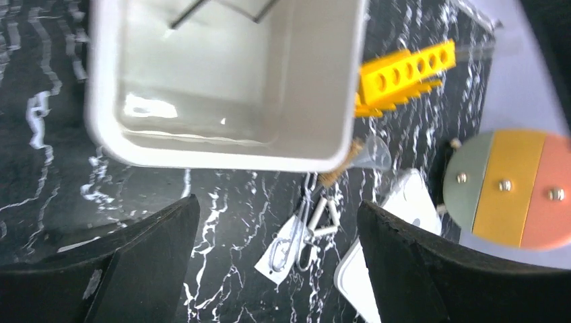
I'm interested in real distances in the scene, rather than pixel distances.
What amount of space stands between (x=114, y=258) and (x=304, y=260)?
0.427 m

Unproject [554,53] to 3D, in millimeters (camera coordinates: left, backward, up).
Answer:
(-131, -138, 53)

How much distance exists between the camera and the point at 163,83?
1.028 feet

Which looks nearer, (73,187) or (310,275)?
(73,187)

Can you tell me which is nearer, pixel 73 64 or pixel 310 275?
pixel 73 64

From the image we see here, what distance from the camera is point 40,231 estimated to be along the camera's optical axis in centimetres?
27.2

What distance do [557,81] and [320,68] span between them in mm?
199

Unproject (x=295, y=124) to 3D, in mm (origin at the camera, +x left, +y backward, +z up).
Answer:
(-18, -334, 46)

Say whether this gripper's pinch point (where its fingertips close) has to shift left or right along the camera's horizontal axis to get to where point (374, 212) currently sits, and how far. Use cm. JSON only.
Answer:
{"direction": "right", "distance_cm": 4.0}

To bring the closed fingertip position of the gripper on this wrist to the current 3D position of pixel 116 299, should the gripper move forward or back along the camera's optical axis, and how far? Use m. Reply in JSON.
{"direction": "back", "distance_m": 0.075}

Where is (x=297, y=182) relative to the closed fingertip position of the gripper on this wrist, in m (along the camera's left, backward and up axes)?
(-0.029, -0.291, -0.010)

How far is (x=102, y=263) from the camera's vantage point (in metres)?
0.068

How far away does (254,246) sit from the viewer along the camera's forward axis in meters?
0.412

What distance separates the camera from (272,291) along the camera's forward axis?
442 mm

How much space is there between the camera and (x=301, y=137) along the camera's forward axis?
0.322 meters

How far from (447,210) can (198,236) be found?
55.0 centimetres

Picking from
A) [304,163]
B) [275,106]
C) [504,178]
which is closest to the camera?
[304,163]

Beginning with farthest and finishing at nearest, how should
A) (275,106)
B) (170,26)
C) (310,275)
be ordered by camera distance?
1. (310,275)
2. (275,106)
3. (170,26)

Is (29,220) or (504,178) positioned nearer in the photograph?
(29,220)

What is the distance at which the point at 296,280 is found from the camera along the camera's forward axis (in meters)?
0.467

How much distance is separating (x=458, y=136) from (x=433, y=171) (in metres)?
0.127

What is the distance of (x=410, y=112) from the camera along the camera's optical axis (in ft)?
1.898

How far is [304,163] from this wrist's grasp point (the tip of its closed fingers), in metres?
0.111

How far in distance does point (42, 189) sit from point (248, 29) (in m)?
0.280

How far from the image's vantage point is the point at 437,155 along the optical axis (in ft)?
2.163

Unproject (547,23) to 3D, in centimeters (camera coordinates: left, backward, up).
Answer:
(-12.5, -13.5, 6.6)

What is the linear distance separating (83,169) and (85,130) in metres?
0.039
